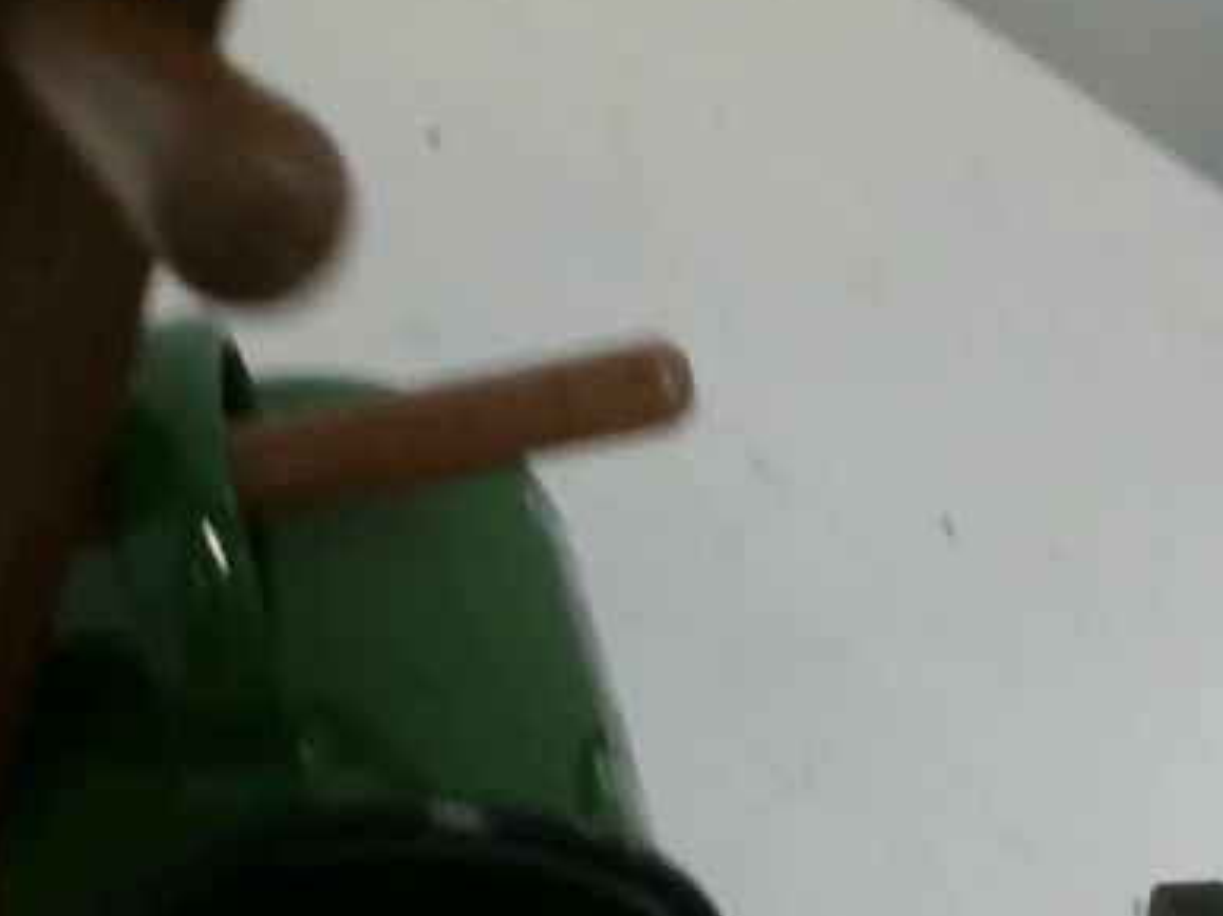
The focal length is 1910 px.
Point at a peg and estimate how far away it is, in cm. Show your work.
Location: (473, 416)
Endpoints: (236, 472), (693, 382)
Apparent size = sqrt((693 - 236)^2 + (472 - 382)^2) = 466 px
Physical size ≈ 4.4 cm
Depth = focal length * physical size / apparent size = 1910 * 4.4 / 466 = 18.0 cm
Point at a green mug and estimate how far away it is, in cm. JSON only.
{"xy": [419, 660], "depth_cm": 19.5}
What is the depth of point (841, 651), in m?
0.422
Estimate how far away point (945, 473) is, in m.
0.465
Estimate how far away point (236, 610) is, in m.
0.183
